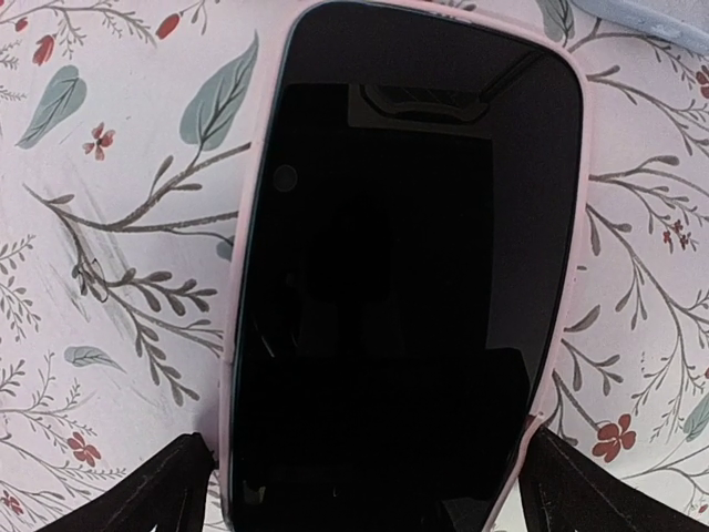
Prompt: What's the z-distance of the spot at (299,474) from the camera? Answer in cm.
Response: Looks like 9.3 centimetres.

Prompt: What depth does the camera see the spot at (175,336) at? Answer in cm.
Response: Roughly 9.1 centimetres from the viewpoint.

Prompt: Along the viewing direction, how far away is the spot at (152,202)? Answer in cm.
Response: Somewhere near 8.7 centimetres.

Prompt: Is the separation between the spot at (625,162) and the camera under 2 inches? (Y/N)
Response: N

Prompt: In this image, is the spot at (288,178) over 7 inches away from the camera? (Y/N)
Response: N

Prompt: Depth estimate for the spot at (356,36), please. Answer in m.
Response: Looks like 0.082 metres.

